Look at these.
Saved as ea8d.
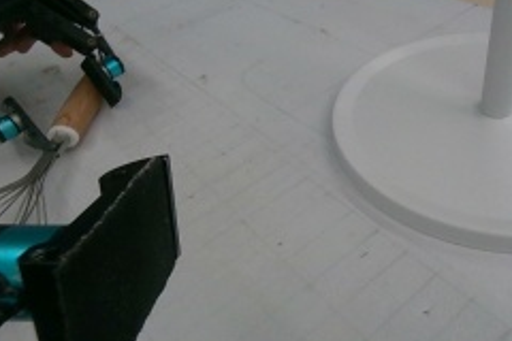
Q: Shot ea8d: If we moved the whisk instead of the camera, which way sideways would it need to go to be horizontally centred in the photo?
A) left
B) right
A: B)
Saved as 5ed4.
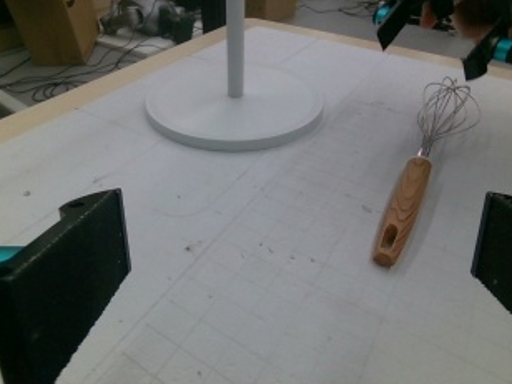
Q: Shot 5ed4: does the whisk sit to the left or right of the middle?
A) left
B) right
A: B)
